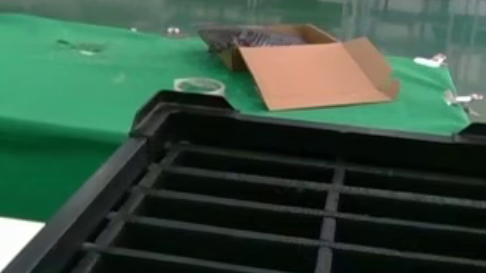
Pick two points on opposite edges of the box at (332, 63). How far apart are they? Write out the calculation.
Actual size ≈ 27.2 cm
Edges: (247, 70), (386, 59)
Size in the image = √((386 - 247)² + (70 - 59)²) = 139 px
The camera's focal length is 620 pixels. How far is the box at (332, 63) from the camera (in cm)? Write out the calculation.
Depth = focal length × actual size / size in the image = 620 × 27.2 / 139 = 121.3 cm
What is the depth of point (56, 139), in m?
0.943
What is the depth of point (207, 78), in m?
1.186
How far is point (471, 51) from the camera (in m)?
4.591
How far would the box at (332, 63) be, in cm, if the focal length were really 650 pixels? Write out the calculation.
Depth = focal length × actual size / size in the image = 650 × 27.2 / 139 = 127.2 cm
